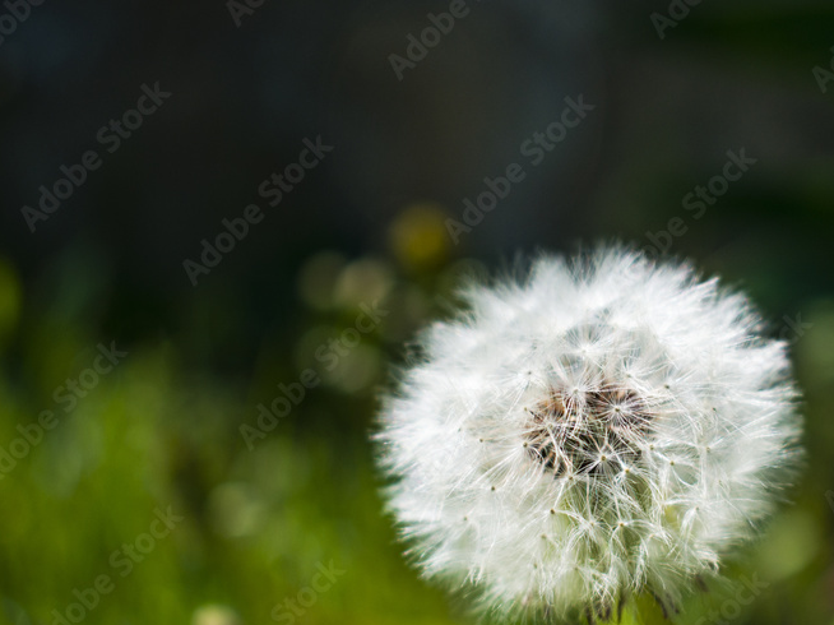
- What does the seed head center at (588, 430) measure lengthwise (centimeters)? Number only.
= 1.3
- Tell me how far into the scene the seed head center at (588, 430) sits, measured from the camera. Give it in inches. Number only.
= 5.7
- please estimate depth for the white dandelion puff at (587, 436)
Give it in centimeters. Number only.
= 14.6
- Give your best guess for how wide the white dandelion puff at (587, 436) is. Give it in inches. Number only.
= 1.8
